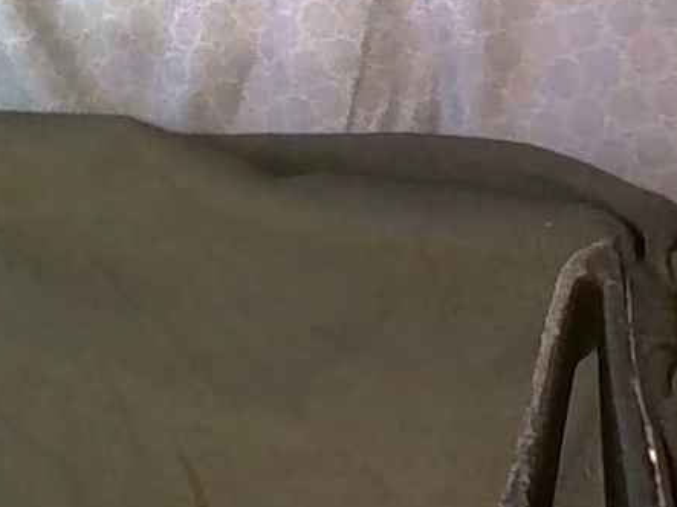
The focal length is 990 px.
What's the distance from my viewpoint to the spot at x=68, y=177 (centimetres)? Number only. 21.7
What margin of depth does the spot at x=171, y=52 have over the spot at x=645, y=141 (centimetres)? Number only. 5.6
Need depth of the spot at x=451, y=125 from the camera. In centimetres, please. Number only. 19.7
Give me the range from the camera to the spot at x=398, y=34. In centimetres, please. Number only. 20.2
